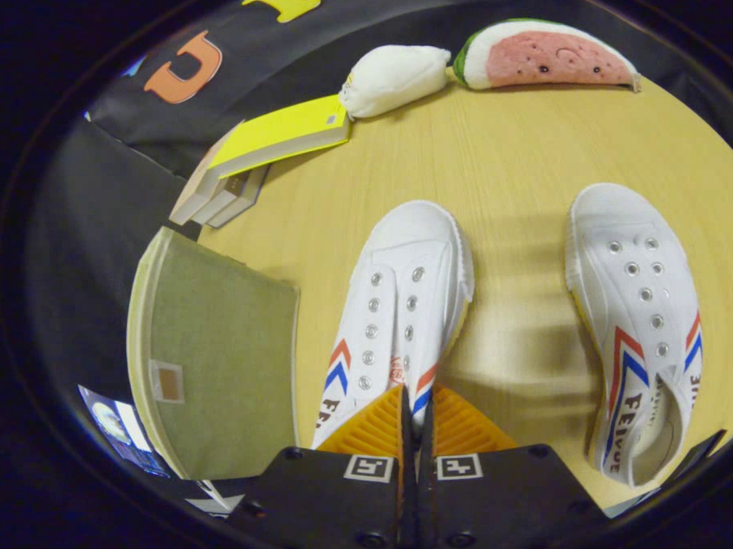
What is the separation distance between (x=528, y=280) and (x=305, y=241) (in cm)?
25.6

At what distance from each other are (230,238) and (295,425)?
1.303 ft

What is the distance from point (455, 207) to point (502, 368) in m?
0.161

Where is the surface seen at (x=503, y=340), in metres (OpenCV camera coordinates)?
(0.092, 0.053, 0.155)

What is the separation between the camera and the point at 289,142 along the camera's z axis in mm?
349

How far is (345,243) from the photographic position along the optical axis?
27.7cm

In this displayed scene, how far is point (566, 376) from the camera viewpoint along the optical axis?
0.121m

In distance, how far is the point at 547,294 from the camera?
0.478 feet

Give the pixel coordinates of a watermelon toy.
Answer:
[545, 55]

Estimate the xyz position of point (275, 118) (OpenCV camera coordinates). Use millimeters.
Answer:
(-202, -348, 400)

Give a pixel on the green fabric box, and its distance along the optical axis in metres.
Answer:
(218,354), 0.200 metres

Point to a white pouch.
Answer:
[391,77]

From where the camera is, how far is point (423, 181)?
25.2cm

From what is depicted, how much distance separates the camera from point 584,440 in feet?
0.308

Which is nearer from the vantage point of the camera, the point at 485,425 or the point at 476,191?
the point at 485,425

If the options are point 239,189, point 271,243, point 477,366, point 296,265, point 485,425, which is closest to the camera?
point 485,425

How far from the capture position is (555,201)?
6.44 inches

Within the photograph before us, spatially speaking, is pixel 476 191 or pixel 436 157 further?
pixel 436 157

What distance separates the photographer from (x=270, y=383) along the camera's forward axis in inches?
9.43

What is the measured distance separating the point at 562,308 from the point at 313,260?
0.253m
